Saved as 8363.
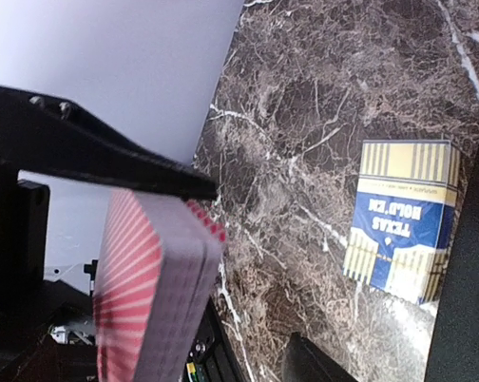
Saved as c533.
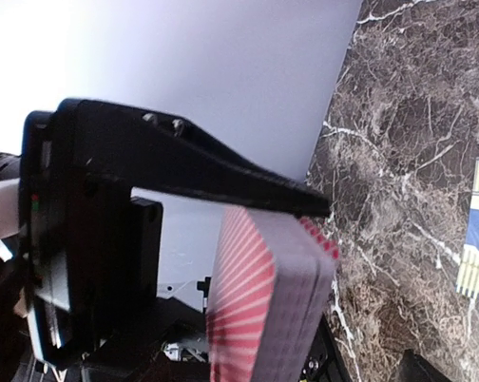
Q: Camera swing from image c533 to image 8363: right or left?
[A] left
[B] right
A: B
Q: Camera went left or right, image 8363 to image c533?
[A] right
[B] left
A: B
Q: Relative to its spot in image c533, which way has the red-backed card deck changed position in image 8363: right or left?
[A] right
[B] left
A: B
